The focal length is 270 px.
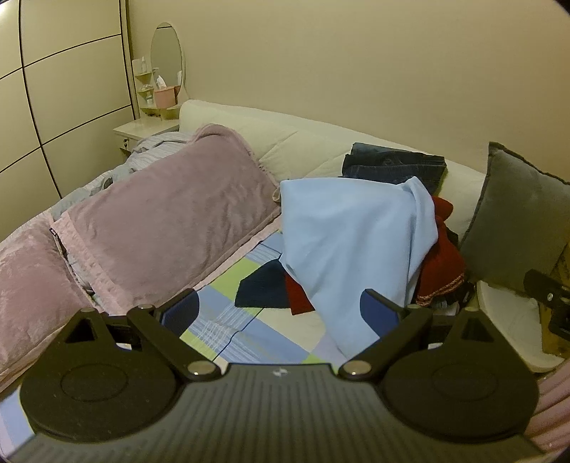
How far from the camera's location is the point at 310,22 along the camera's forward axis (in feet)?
2.576

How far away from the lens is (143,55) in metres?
1.395

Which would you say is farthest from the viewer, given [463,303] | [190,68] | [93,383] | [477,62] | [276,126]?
[190,68]

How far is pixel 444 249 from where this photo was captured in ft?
1.622

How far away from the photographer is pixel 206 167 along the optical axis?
2.805 ft

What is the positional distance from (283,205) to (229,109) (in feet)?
2.390

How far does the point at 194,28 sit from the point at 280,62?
627 mm

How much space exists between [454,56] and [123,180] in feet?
3.794

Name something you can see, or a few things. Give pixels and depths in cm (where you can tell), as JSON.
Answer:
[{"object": "light blue garment", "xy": [351, 242], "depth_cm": 50.1}, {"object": "checked sheet", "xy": [228, 328], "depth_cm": 61.2}, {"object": "mauve blanket", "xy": [164, 221], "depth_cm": 72.2}, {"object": "nightstand", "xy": [146, 126], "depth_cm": 141.3}, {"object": "grey cushion", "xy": [513, 221]}]

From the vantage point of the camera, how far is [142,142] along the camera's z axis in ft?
3.937

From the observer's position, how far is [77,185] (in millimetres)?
1554

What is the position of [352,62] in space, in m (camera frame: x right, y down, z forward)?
(0.244, -0.595, 0.796)

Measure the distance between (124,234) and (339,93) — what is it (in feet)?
2.866

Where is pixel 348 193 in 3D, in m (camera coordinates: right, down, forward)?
(0.136, -0.073, 0.546)

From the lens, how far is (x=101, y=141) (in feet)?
5.240

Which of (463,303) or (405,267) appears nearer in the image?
(405,267)

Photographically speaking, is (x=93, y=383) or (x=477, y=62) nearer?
(x=93, y=383)

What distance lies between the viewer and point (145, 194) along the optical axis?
73.1 centimetres
